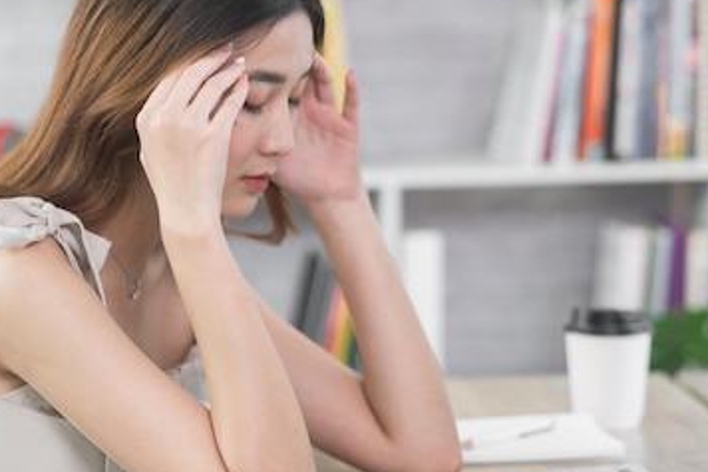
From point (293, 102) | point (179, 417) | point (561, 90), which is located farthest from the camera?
point (561, 90)

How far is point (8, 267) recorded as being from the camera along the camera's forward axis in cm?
154

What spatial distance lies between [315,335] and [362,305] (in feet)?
4.20

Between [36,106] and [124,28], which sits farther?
[36,106]

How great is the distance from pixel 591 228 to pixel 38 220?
2.01 meters

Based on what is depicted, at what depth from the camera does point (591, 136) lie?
3117 mm

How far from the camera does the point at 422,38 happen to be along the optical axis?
3378 mm

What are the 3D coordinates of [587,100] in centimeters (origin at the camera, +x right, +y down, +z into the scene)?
(42, -24, 310)

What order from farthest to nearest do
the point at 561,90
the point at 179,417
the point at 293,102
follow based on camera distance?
1. the point at 561,90
2. the point at 293,102
3. the point at 179,417

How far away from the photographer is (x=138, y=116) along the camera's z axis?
1.59 m

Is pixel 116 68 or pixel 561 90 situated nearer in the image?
pixel 116 68

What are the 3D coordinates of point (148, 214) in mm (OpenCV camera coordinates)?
(-208, -22, 1780)

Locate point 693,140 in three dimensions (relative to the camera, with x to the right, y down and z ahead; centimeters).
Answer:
(61, -17, 313)

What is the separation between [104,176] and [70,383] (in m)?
0.27

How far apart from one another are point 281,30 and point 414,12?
174 centimetres

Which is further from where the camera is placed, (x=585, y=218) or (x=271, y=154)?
(x=585, y=218)

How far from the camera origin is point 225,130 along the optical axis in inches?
61.7

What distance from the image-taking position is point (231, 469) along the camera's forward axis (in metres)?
1.50

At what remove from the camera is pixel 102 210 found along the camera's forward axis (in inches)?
68.1

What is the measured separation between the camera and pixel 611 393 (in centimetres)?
197

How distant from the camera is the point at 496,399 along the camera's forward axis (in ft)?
7.06

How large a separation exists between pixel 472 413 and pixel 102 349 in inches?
27.1

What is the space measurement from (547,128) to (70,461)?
5.54 ft
